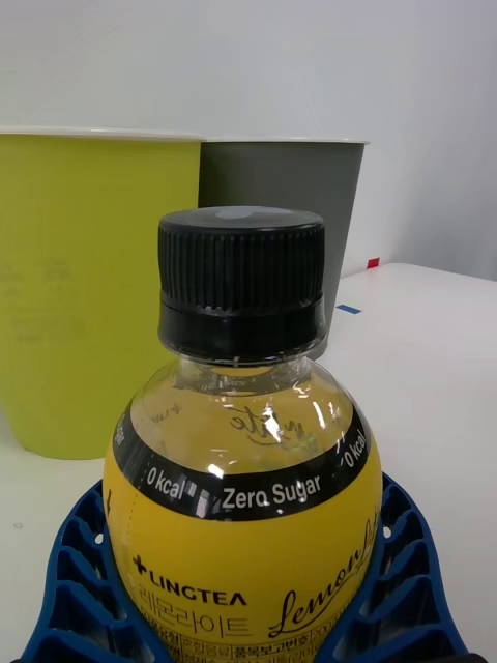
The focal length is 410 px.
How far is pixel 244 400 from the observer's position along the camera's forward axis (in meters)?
0.090

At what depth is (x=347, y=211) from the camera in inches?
15.95

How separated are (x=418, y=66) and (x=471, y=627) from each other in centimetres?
78.5

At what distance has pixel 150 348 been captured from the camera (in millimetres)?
298

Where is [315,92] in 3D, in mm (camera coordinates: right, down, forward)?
(95, -337, 565)

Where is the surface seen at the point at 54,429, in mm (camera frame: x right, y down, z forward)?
(-145, 72, 304)

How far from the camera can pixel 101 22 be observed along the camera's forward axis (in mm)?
377

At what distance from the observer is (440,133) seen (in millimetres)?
784

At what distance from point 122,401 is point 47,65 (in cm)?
30.4

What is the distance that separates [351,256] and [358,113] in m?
0.237

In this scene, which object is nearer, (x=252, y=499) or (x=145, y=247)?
(x=252, y=499)

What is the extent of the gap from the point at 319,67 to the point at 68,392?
0.537 metres

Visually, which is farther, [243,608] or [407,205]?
[407,205]

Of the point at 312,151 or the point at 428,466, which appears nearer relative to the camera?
the point at 428,466

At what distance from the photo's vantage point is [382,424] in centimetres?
35.5

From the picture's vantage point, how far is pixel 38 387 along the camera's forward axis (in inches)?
11.26

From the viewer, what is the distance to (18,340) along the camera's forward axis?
0.267 m
